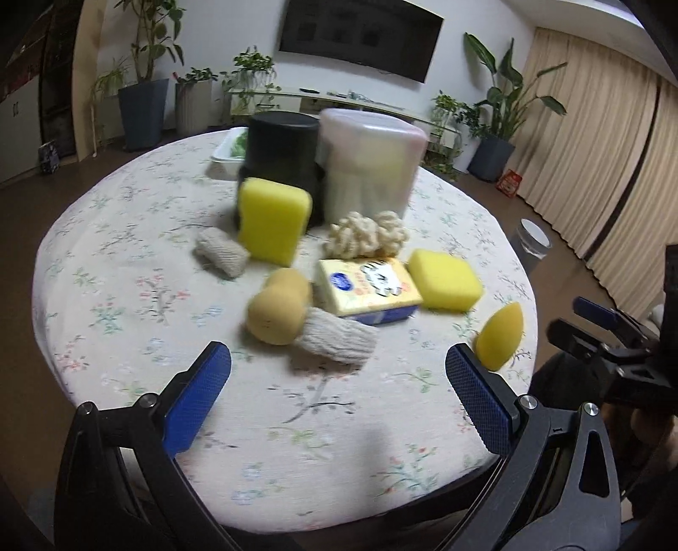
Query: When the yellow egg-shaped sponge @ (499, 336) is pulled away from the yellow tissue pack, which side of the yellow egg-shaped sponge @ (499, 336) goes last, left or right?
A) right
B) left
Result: B) left
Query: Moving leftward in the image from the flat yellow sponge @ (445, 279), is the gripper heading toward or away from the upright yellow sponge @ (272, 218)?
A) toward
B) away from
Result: A) toward
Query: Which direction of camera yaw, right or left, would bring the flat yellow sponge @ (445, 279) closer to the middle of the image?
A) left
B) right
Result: B) right
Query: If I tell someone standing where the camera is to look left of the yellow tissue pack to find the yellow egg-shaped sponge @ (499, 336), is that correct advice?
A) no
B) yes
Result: A) no
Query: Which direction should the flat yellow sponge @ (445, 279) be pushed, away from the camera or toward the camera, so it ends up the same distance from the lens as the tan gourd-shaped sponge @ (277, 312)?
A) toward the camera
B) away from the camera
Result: A) toward the camera
